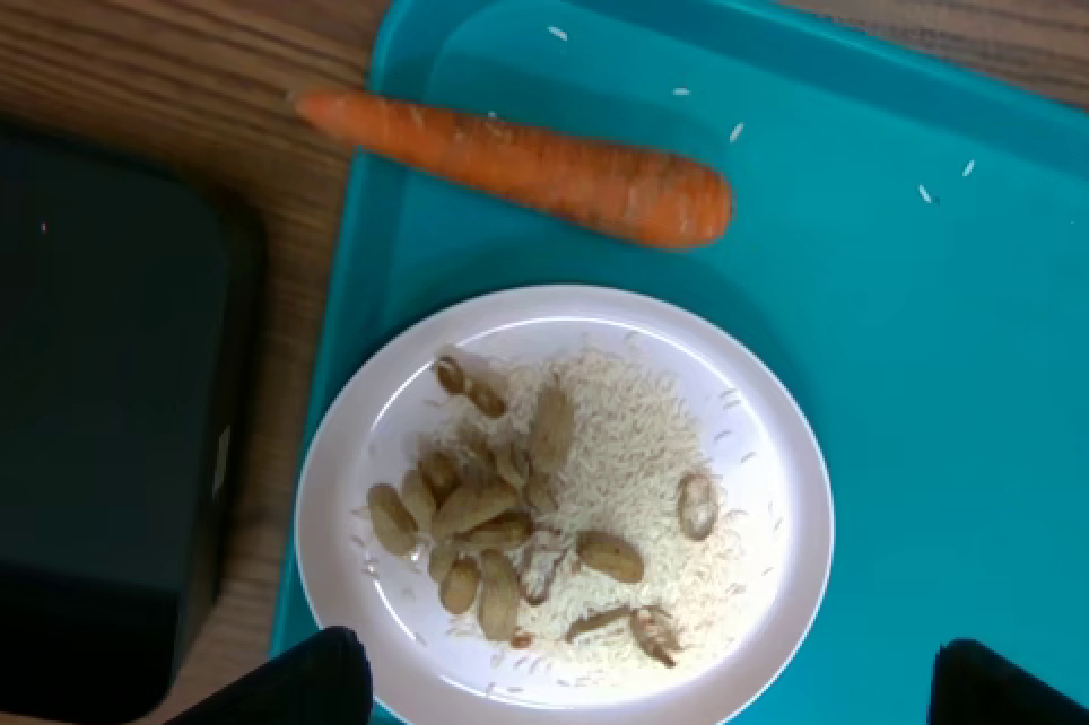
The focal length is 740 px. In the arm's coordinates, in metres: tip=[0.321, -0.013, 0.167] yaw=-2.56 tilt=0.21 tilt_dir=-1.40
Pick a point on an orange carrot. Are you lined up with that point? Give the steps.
Orange carrot: pixel (638, 193)
Going straight down, the gripper lands at: (610, 380)
Error right in the image ~ 0.007 m
Error up in the image ~ 0.062 m
Image right, in the arm's axes = (cos(yaw), sin(yaw)) = (cos(-2.56), sin(-2.56)) = (-0.836, -0.549)
Image up, in the arm's axes = (-sin(yaw), cos(yaw)) = (0.549, -0.836)
Move = error right * image right + error up * image up = 0.007 * (-0.836, -0.549) + 0.062 * (0.549, -0.836) = (0.028, -0.056) m
New position = tip + move = (0.321, -0.013) + (0.028, -0.056) = (0.349, -0.069) m
Distance to move = sqrt(0.028**2 + (-0.056)**2) = 0.063 m
Lined up (within 0.02 m)? 0.063 >= 0.02, so no
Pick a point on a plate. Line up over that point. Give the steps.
Plate: pixel (482, 696)
Going straight down, the gripper lands at: (610, 380)
Error right in the image ~ -0.051 m
Error up in the image ~ -0.128 m
Image right, in the arm's axes = (cos(yaw), sin(yaw)) = (cos(-2.56), sin(-2.56)) = (-0.836, -0.549)
Image up, in the arm's axes = (-sin(yaw), cos(yaw)) = (0.549, -0.836)
Move = error right * image right + error up * image up = -0.051 * (-0.836, -0.549) + (-0.128) * (0.549, -0.836) = (-0.028, 0.135) m
New position = tip + move = (0.321, -0.013) + (-0.028, 0.135) = (0.293, 0.122) m
Distance to move = sqrt((-0.028)**2 + 0.135**2) = 0.138 m
Lined up before the move (within 0.02 m)? 0.138 >= 0.02, so no
